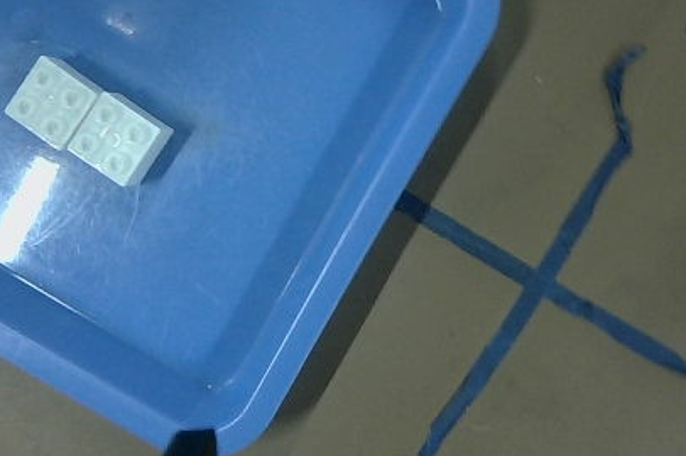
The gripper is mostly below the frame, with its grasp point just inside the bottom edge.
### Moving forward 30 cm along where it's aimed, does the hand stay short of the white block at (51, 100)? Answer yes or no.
No

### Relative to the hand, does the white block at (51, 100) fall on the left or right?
left

